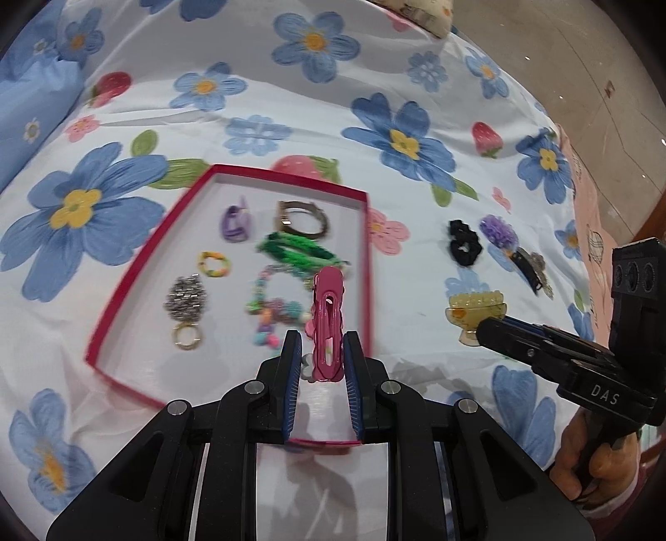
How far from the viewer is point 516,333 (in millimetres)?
117

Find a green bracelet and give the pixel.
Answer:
[297,251]

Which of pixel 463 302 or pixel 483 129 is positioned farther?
pixel 483 129

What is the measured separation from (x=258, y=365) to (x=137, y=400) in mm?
101

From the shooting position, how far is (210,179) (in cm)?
30.5

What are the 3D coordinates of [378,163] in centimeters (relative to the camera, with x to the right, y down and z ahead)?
(9.9, -19.0, 40.6)

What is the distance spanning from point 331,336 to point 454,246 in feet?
0.913

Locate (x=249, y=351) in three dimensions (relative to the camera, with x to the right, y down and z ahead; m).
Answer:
(-0.057, 0.061, 0.192)

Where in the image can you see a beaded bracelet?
[270,308]

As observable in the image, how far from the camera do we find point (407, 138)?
49.3 cm

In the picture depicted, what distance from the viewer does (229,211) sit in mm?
274

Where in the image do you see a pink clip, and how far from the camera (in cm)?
[326,320], 12.6 cm

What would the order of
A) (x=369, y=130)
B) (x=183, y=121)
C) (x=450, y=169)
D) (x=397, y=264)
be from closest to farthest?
(x=397, y=264) < (x=183, y=121) < (x=369, y=130) < (x=450, y=169)

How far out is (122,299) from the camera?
0.566 feet

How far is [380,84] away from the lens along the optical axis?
437 mm

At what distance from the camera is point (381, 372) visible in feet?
0.296

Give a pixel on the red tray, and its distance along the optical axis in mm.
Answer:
(125, 287), 176 mm

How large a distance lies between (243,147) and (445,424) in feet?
1.423

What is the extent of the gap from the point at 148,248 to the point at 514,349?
0.302 meters

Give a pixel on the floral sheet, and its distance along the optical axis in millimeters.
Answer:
(258, 125), 378 millimeters

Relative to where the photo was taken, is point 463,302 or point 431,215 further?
point 431,215

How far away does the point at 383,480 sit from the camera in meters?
0.137
